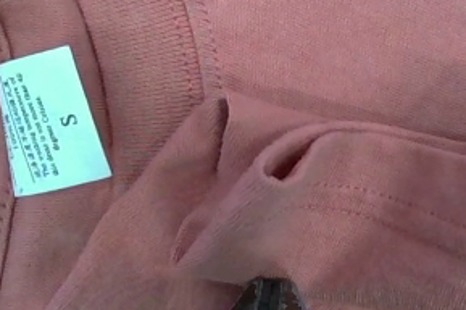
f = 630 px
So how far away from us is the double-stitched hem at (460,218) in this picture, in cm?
About 14.0 cm
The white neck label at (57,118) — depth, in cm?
About 12.9 cm
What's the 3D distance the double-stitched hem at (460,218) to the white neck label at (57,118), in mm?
About 89 mm
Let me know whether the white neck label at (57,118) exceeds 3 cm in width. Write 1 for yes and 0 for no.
0
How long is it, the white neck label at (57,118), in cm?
About 2.8 cm
